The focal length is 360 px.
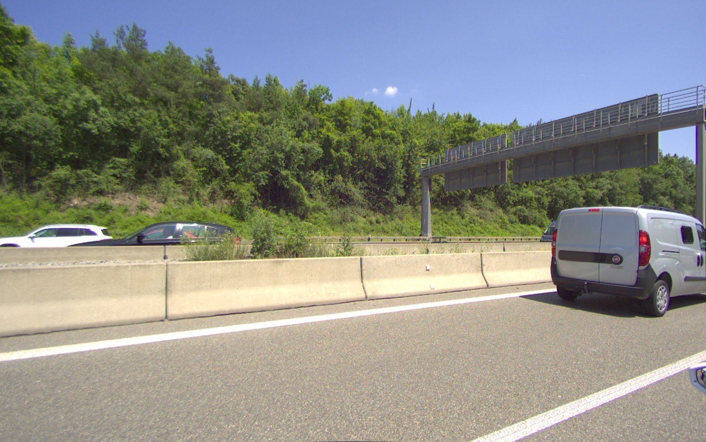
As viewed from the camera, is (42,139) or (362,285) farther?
(42,139)

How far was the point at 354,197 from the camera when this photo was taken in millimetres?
37730

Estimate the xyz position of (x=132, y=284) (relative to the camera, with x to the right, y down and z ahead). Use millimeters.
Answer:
(-3275, 851, 5320)

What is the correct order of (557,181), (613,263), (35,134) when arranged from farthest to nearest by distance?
(557,181)
(35,134)
(613,263)

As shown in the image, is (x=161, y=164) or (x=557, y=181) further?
(x=557, y=181)

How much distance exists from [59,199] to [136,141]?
24.4 feet

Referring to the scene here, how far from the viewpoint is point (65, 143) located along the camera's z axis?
29.0 m

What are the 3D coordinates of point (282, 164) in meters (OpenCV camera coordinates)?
(-7.44, -5.77, 36.83)

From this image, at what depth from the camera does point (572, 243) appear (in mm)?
6605

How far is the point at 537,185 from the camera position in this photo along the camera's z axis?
54610 millimetres

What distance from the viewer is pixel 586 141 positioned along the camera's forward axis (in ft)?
77.9

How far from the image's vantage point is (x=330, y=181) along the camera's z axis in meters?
38.3

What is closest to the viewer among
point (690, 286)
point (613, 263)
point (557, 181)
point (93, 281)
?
point (93, 281)

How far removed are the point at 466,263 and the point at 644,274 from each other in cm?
343

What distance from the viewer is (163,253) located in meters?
7.44

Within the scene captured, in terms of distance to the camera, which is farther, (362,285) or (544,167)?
(544,167)

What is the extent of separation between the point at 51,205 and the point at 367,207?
2854 cm

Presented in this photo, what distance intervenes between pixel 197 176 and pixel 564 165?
31016 millimetres

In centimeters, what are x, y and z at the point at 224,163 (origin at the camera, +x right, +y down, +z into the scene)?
(-1248, -546, 3435)

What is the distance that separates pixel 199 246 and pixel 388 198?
3829cm

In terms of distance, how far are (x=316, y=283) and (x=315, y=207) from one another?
30340 millimetres

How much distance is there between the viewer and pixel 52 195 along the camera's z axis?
28436 mm

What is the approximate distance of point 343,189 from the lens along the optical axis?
133ft
